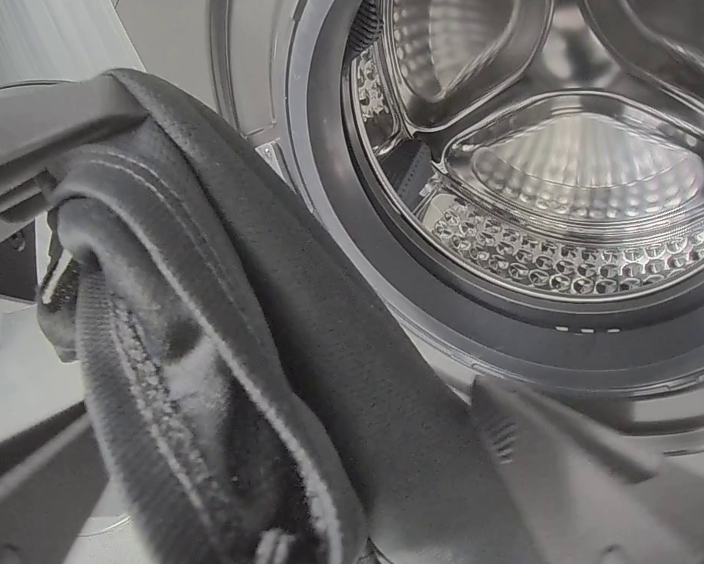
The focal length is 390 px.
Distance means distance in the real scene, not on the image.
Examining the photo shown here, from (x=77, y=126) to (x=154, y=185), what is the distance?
28 mm

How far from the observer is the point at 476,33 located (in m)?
0.403

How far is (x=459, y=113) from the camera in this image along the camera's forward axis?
19.13 inches

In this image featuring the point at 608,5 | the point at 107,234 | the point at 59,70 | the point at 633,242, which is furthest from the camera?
the point at 59,70

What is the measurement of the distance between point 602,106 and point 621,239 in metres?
0.168

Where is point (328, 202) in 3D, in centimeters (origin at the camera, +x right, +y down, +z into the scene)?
(-1.8, -6.0, 29.7)

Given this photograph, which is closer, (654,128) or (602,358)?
(602,358)

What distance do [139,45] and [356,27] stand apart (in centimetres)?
22.2

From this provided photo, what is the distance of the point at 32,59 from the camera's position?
5.652ft

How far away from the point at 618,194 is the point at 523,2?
258 millimetres

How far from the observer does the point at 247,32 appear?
0.753 feet

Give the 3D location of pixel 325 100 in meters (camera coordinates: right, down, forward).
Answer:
(-0.017, -0.128, 0.259)

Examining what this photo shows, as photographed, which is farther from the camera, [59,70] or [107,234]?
[59,70]

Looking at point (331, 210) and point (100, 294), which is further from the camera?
point (331, 210)

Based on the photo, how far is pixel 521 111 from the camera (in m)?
0.441

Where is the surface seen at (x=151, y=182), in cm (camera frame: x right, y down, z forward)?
(-3.9, -1.8, 6.9)

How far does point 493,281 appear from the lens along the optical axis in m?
0.360

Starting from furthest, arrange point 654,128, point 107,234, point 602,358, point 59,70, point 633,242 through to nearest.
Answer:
point 59,70 > point 633,242 > point 654,128 > point 602,358 > point 107,234

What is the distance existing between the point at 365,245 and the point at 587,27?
13.09 inches

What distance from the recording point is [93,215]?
67mm

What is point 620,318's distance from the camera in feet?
0.930

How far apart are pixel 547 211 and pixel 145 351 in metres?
0.527

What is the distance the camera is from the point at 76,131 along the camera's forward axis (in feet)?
0.234
